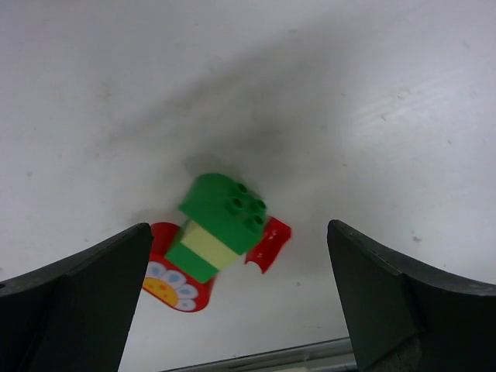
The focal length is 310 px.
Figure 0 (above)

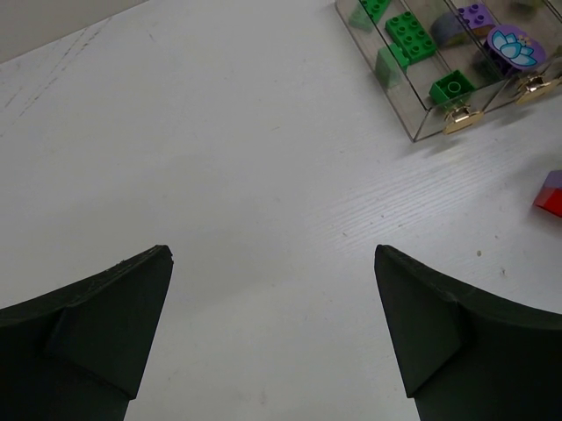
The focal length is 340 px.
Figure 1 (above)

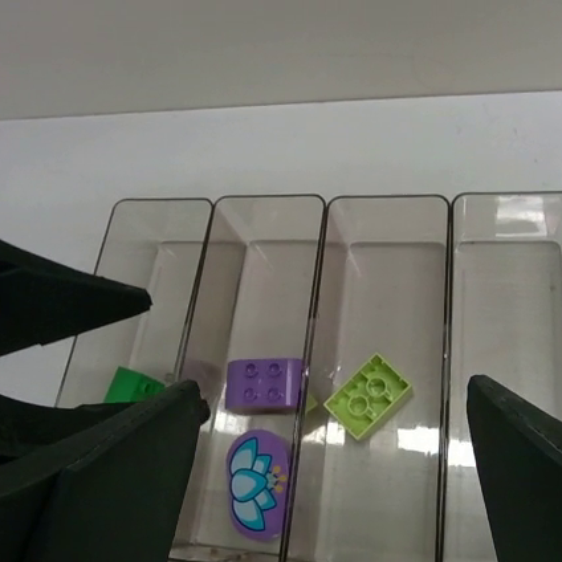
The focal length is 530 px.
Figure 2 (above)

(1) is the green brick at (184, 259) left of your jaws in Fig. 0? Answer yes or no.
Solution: yes
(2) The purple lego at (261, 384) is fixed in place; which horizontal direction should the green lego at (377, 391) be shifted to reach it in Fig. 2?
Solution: left
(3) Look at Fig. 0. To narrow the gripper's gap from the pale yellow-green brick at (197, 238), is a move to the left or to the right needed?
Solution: left
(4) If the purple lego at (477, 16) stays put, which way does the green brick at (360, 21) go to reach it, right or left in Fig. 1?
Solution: right
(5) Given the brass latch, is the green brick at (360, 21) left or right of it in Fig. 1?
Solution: left
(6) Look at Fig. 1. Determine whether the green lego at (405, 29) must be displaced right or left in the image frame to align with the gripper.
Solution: left
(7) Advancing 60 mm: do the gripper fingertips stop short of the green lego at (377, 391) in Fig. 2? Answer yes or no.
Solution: yes
